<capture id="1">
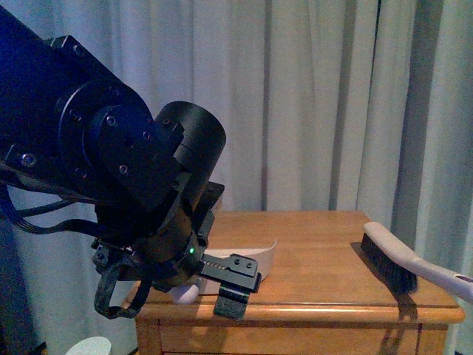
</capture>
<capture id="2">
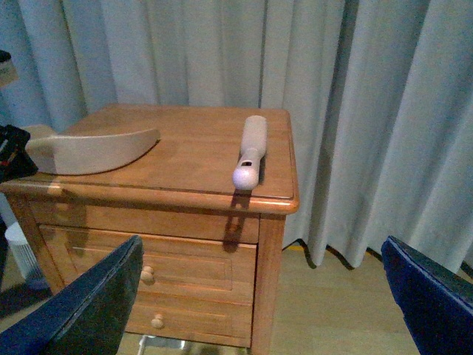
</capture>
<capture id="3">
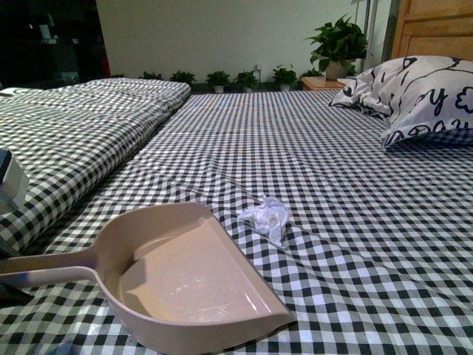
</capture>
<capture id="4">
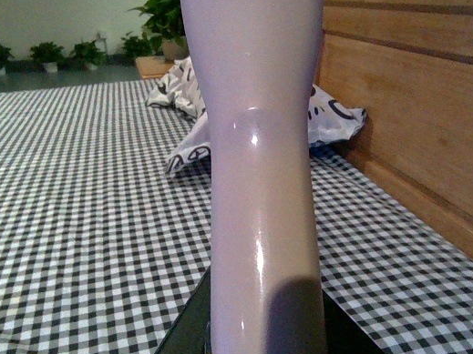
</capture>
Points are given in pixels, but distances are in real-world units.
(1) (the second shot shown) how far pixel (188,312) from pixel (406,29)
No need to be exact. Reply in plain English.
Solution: The direct distance between pixel (188,312) and pixel (406,29) works out to 75 centimetres.
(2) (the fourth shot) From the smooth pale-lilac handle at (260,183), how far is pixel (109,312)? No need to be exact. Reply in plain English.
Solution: The real-world distance between the smooth pale-lilac handle at (260,183) and pixel (109,312) is approximately 41 centimetres.
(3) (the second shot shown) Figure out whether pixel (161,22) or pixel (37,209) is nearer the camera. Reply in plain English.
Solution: In the depth comparison of pixel (37,209) and pixel (161,22), the closer one is pixel (37,209).
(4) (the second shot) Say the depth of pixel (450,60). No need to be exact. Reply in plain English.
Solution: The distance from the camera to pixel (450,60) is 63 centimetres.
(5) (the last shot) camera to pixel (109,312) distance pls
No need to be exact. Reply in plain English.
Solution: From the lens, pixel (109,312) is about 42 centimetres away.
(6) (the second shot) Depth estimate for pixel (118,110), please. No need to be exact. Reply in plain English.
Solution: Pixel (118,110) has a depth from the camera of 67 centimetres.
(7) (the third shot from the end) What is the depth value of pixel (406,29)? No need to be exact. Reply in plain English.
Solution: Pixel (406,29) has a depth from the camera of 63 centimetres.
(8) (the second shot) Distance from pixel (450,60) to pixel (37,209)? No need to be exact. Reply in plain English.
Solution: A string stretched from pixel (37,209) to pixel (450,60) would measure 85 centimetres.
